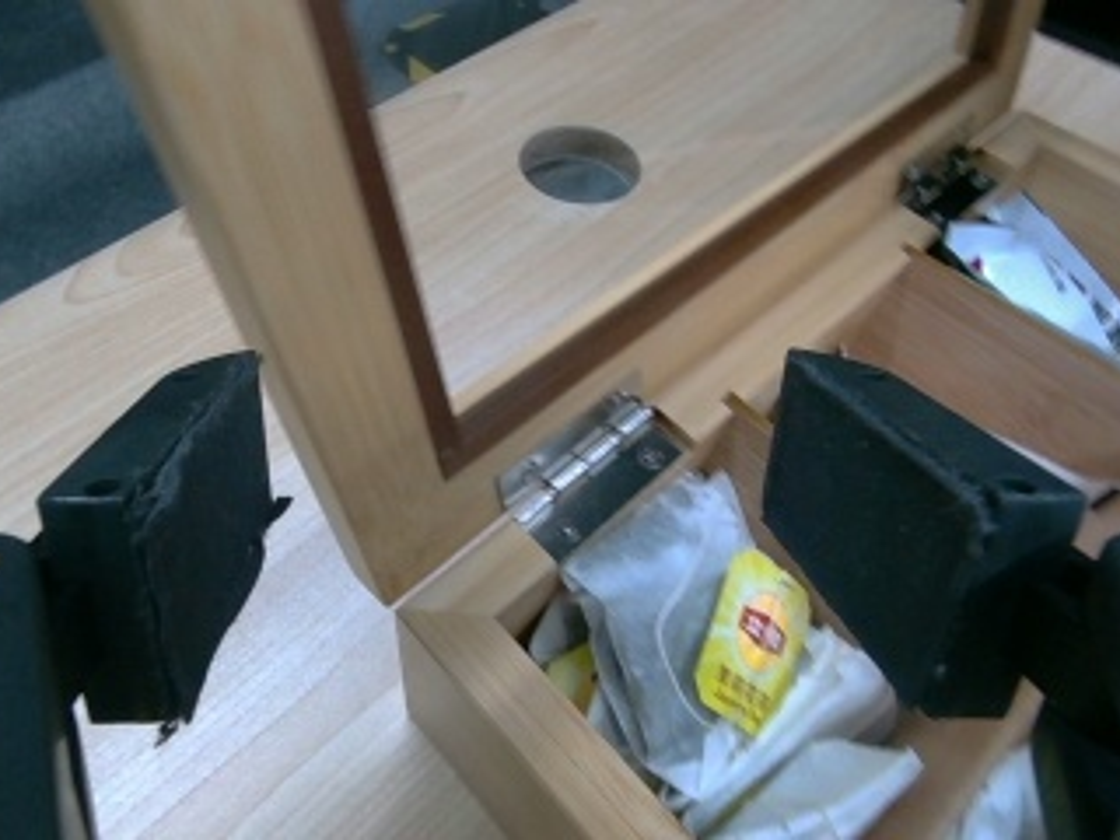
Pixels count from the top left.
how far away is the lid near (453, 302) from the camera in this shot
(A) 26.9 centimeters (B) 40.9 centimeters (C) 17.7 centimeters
A
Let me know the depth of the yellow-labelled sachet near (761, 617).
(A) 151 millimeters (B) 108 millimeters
A
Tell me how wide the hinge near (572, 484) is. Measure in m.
0.018 meters.
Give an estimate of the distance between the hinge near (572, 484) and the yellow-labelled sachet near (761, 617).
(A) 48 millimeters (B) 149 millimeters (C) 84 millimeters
A
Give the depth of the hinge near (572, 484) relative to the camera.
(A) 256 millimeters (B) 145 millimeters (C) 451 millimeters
B
